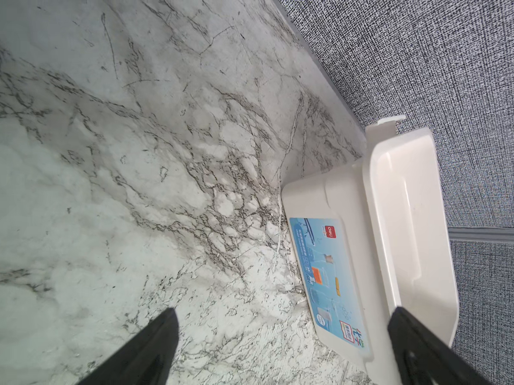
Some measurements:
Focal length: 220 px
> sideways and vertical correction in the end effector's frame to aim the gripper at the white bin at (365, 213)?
It's 3.5 in right and 1.2 in down in the gripper's frame.
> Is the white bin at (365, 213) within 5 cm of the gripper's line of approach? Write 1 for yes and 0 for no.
0
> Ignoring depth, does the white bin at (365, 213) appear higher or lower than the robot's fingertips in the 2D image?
In the 2D image, the white bin at (365, 213) appears higher than the robot's fingertips.
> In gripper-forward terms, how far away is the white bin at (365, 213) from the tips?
That'd be 5.4 in.
